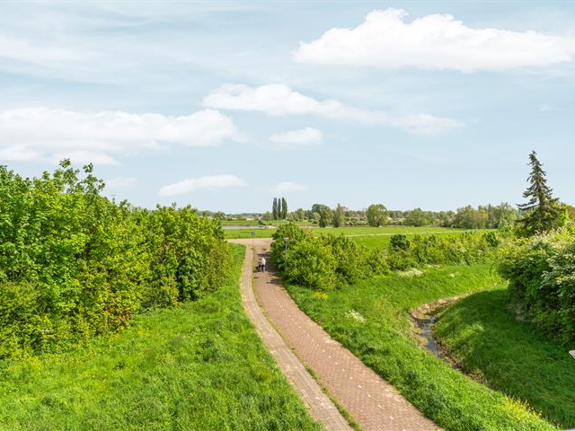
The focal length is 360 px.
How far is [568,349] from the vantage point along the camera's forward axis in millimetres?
18916

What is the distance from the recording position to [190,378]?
1346cm

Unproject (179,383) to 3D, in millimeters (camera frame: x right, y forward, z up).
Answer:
(-3930, 13032, -6119)

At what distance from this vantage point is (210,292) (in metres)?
25.7

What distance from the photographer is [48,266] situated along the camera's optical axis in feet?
50.3

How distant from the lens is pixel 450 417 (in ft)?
38.6

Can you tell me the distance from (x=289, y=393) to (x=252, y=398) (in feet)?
4.47

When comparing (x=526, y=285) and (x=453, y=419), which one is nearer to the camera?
(x=453, y=419)

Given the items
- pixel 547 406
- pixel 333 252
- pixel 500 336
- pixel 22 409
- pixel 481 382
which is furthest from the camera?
pixel 333 252

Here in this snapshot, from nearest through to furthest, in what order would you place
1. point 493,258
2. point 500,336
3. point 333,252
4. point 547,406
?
1. point 547,406
2. point 500,336
3. point 333,252
4. point 493,258

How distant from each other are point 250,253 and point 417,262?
19603mm

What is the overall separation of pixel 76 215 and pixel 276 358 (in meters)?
11.0

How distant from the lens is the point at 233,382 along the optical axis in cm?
1342

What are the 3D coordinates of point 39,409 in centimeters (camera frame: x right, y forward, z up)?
(-784, 1129, -612)

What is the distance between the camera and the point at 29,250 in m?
14.7

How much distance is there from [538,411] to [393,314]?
39.6 ft

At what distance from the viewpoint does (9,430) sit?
10.0 m

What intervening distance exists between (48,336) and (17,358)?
54.5 inches

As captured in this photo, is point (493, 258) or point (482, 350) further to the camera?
point (493, 258)

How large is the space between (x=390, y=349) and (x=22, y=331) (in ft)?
51.2

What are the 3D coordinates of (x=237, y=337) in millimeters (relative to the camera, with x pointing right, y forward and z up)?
(-2482, 17887, -6060)

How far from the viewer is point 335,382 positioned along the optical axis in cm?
1421
